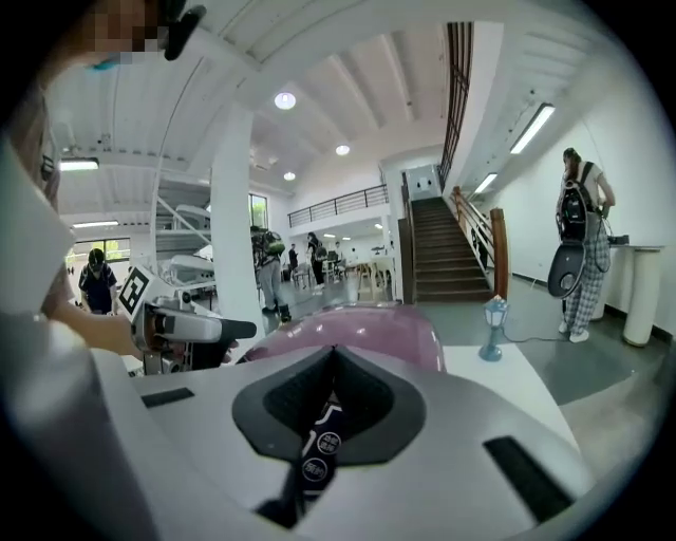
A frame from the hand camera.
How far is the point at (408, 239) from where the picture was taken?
approx. 2.220 meters
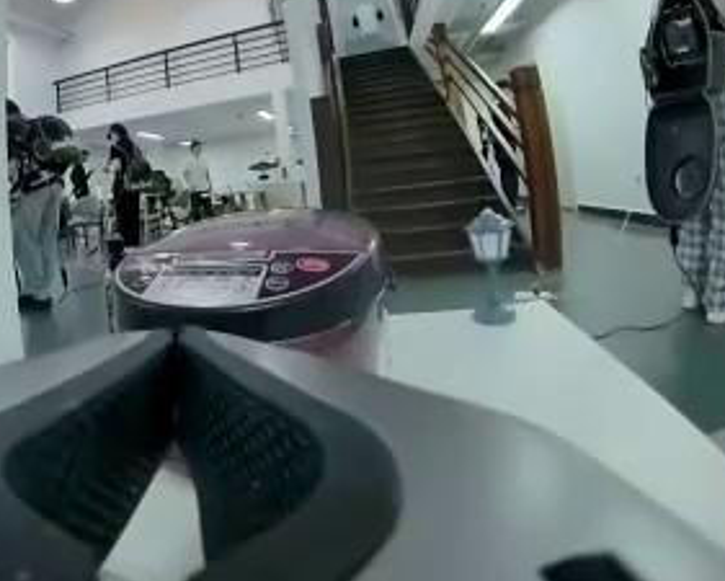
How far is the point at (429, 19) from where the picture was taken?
approx. 4.083 meters
